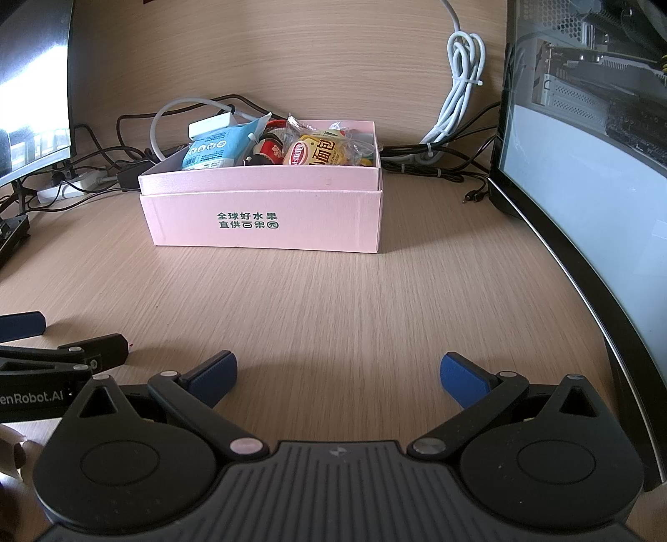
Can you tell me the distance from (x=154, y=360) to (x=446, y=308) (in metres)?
0.17

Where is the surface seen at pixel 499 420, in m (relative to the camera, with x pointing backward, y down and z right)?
(-0.062, 0.033, 0.037)

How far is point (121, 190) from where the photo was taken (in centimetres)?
38.2

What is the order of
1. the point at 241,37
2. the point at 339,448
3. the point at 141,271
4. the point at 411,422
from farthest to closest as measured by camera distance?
the point at 241,37, the point at 141,271, the point at 411,422, the point at 339,448

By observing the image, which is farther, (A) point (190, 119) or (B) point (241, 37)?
(A) point (190, 119)

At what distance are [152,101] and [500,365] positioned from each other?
0.58 meters

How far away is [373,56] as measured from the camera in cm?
33.9

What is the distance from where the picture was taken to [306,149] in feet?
0.72

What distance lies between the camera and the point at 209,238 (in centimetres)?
23.2

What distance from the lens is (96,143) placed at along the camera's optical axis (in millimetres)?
416

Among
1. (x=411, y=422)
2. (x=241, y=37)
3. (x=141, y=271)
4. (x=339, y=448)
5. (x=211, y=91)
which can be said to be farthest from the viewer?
(x=211, y=91)

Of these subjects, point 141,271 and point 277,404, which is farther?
point 141,271

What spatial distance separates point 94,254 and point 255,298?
205mm

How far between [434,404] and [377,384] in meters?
0.03

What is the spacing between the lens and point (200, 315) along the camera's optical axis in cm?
18.1

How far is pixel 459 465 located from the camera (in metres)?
0.05

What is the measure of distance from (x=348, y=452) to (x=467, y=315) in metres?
0.15

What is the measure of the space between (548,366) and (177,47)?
58.4 centimetres

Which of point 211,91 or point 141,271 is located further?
point 211,91

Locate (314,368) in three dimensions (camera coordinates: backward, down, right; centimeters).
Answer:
(-15.3, 4.5, -1.5)

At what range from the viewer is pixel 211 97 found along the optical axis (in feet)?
1.27

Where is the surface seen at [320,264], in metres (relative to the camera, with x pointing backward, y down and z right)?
(-0.221, -0.011, -0.016)

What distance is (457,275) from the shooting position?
0.21m
